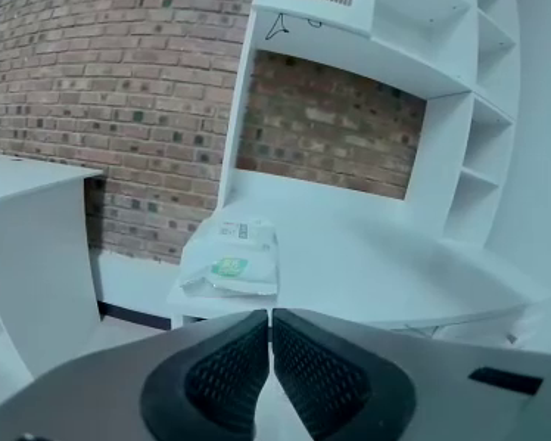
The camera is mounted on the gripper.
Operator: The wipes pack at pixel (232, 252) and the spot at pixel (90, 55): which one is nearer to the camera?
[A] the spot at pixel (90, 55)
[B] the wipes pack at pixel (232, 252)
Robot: [B]
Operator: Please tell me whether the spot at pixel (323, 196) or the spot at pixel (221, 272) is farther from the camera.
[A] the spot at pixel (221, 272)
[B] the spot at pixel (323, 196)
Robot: [B]
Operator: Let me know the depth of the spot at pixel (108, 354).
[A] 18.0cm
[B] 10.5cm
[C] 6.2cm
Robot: [C]
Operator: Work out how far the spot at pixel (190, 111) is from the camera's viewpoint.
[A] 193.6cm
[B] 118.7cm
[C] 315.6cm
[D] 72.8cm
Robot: [D]
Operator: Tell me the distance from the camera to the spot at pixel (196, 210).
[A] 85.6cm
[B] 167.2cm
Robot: [A]
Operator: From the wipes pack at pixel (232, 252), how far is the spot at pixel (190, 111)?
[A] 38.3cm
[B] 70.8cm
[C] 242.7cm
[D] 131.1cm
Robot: [B]
